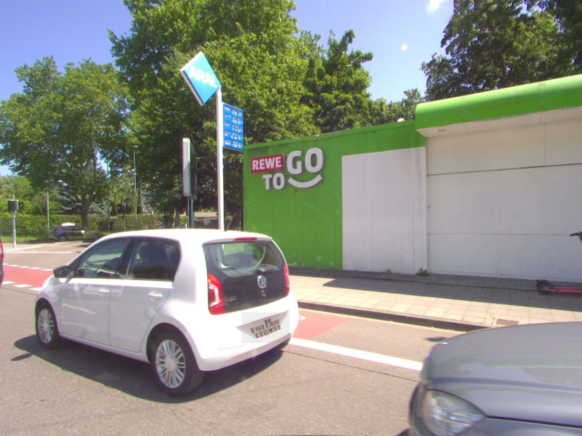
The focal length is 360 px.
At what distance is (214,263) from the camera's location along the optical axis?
331 cm

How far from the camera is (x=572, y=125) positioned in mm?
7180

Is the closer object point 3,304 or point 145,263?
point 145,263

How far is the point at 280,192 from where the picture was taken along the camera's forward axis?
11102 mm

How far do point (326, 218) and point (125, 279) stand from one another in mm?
7022

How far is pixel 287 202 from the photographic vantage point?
431 inches

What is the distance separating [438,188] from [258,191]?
5.49 m

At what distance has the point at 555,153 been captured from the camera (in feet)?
24.1

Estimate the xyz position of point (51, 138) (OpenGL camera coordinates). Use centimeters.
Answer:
(-2366, 751, -3658)

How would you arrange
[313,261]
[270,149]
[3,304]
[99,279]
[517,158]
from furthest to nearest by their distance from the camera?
[270,149] → [313,261] → [517,158] → [3,304] → [99,279]

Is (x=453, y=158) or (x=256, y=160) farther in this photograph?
(x=256, y=160)

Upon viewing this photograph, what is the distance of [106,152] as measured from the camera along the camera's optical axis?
38928 mm

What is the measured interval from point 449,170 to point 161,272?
714 centimetres

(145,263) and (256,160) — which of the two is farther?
(256,160)

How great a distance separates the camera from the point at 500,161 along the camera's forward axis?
25.9 feet

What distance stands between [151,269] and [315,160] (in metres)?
7.14

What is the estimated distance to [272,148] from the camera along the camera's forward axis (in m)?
11.3

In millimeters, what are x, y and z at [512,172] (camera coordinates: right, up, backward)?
(4963, 988, -7805)

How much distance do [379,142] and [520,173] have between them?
11.0 feet

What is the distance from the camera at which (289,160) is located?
35.3ft

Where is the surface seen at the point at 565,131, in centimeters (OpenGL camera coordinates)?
(576, 174, -726)

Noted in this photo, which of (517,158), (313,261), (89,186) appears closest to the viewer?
(517,158)

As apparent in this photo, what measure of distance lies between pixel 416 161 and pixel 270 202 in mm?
4641
